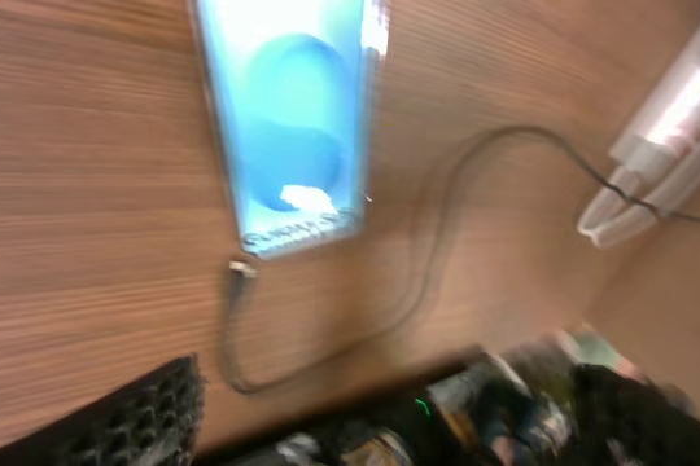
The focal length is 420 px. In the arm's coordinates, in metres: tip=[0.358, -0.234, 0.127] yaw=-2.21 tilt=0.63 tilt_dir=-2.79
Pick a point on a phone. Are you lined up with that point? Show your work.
Phone: pixel (293, 51)
Going straight down, the gripper lands at: (223, 108)
Error right in the image: about 0.035 m
Error up in the image: about 0.018 m
Image right, in the arm's axes = (cos(yaw), sin(yaw)) = (cos(-2.21), sin(-2.21)) = (-0.597, -0.803)
Image up, in the arm's axes = (-sin(yaw), cos(yaw)) = (0.803, -0.597)
Move = error right * image right + error up * image up = 0.035 * (-0.597, -0.803) + 0.018 * (0.803, -0.597) = (-0.006, -0.039) m
Target = tip + move = (0.358, -0.234) + (-0.006, -0.039) = (0.352, -0.273) m
Distance to move = sqrt((-0.006)^2 + (-0.039)^2) = 0.039 m
Lined up (within 0.02 m)? 0.039 >= 0.02, so no
